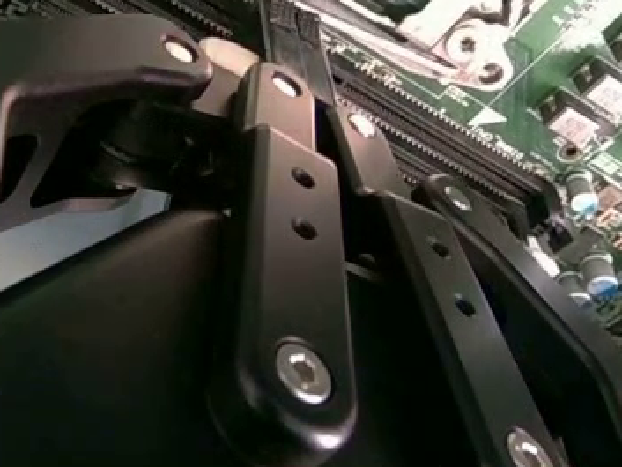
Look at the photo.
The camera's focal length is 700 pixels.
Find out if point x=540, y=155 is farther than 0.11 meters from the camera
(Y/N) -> Y
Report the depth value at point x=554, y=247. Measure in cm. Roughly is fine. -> It's about 18 centimeters away.
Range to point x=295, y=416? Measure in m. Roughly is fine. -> Approximately 0.07 meters.
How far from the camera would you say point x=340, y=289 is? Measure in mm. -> Its depth is about 86 millimeters.
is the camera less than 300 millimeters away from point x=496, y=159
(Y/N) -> Y
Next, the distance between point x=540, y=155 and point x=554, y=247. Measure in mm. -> Close to 23 millimeters.
